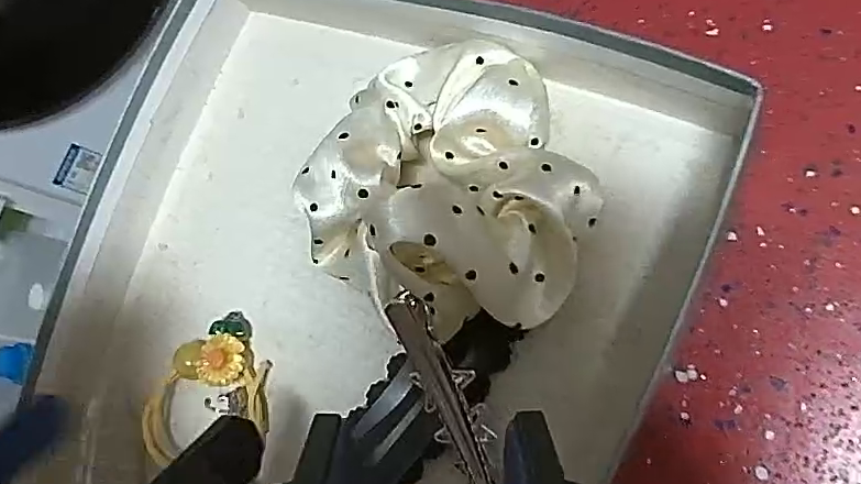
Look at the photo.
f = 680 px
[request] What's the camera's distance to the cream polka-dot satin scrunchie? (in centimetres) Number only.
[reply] 15.0
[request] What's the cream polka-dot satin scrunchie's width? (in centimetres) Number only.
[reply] 7.2
